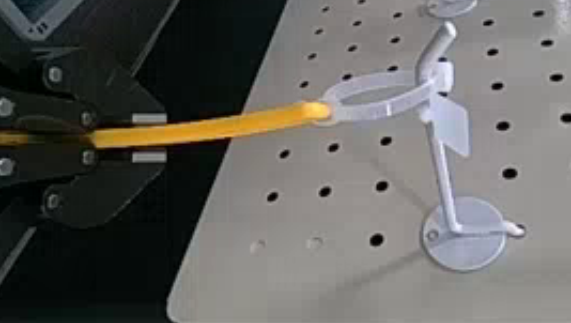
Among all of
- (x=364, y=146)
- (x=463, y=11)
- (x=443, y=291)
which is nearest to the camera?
(x=443, y=291)

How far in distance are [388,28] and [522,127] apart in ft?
0.41

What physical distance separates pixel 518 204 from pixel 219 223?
0.475ft

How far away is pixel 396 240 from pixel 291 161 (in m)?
0.08

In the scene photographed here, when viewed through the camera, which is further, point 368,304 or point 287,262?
point 287,262

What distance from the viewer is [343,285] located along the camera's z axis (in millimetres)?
193

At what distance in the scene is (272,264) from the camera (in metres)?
0.21

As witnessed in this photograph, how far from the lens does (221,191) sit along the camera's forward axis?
0.854 feet

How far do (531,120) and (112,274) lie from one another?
0.24 meters

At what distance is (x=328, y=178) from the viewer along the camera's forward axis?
235 mm

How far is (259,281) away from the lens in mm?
212

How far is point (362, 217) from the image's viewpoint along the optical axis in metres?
0.21

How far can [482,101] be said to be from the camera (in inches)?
8.84

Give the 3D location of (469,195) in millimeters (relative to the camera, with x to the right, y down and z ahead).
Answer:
(79, 15, 193)

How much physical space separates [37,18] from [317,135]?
8.41 inches

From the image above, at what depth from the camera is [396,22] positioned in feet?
0.98

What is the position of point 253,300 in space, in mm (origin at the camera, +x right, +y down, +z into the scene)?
(-13, 60, 207)

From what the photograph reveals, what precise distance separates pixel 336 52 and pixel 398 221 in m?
0.14

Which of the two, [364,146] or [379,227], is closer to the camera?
[379,227]

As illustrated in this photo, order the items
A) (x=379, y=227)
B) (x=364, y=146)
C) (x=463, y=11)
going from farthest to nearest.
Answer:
(x=463, y=11), (x=364, y=146), (x=379, y=227)

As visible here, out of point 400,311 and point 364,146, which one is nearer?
point 400,311

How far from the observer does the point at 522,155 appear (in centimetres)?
19.5

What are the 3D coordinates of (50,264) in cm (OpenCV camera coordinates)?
(-14.2, 6.2, 31.0)
